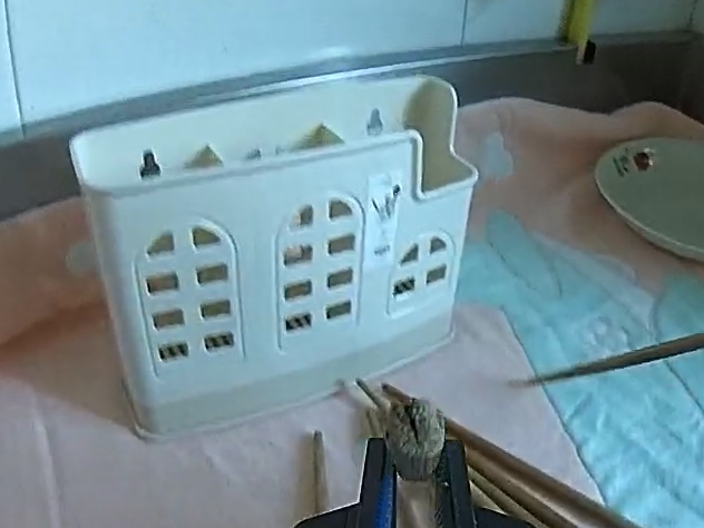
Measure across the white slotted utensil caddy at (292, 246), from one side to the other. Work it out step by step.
Physical size ≈ 15.3 cm
Edge pixels: (258, 99), (327, 391)
Size in pixels = √((327 − 258)² + (391 − 99)²) = 300 px
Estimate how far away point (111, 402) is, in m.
0.336
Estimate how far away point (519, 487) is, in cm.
31.2
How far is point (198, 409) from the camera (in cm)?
32.2
